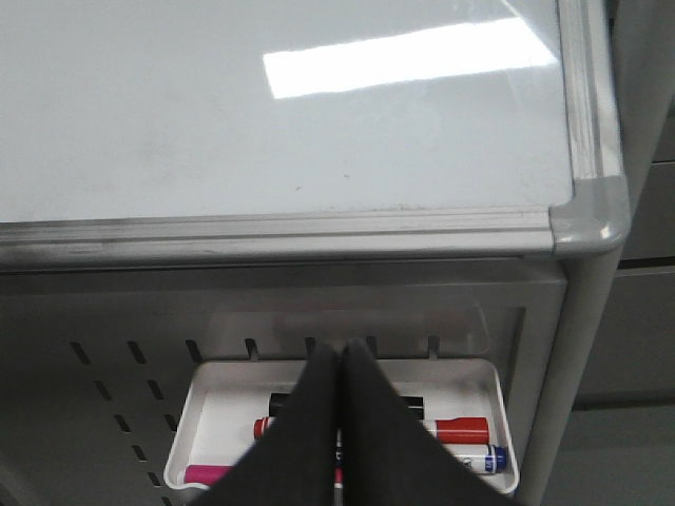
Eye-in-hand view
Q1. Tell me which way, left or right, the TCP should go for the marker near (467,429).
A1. right

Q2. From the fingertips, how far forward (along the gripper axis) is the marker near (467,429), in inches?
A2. 6.4

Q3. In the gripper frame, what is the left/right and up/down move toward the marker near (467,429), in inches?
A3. right: 3.2 / down: 6.0

